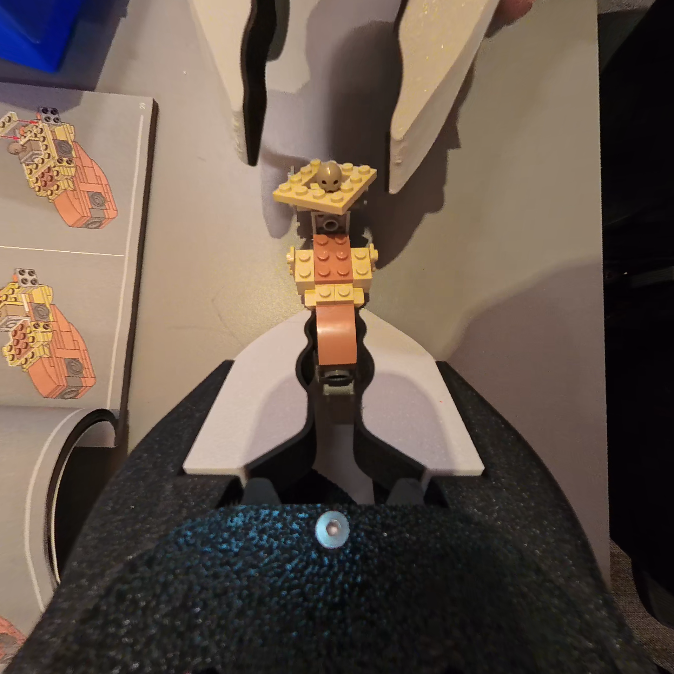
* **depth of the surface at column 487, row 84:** 0.181 metres
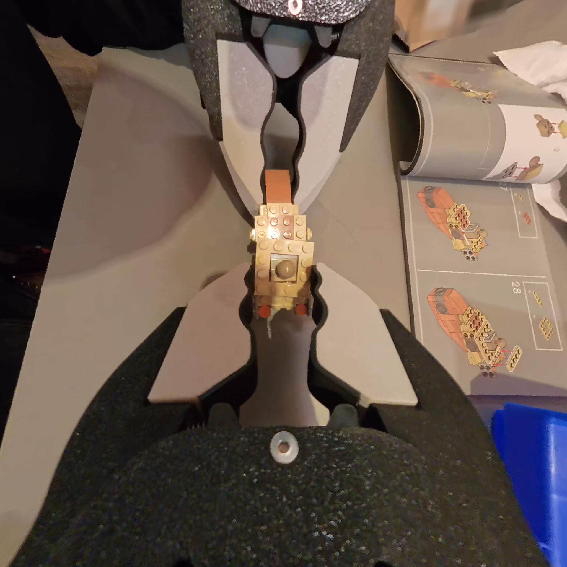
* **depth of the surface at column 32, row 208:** 0.177 metres
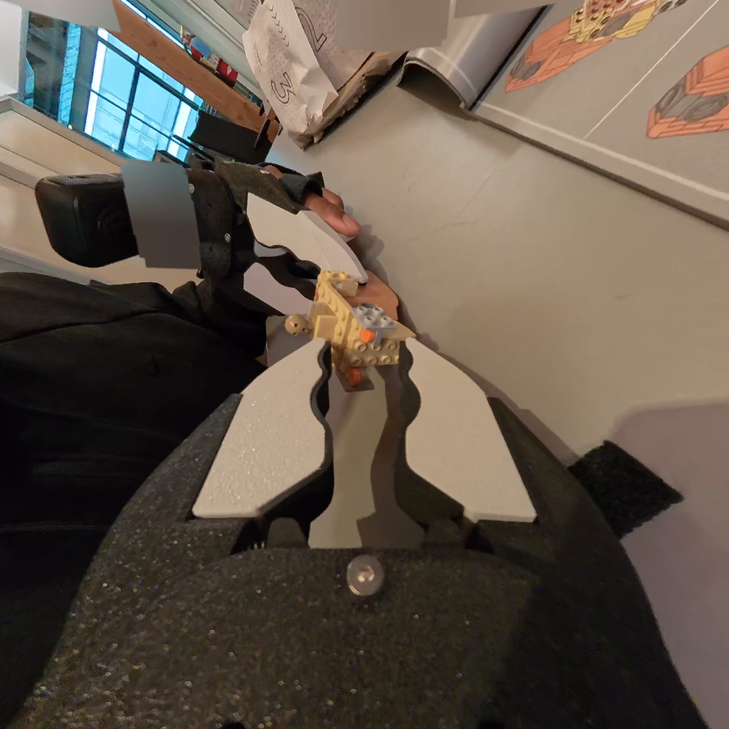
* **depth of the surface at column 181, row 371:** 0.297 metres
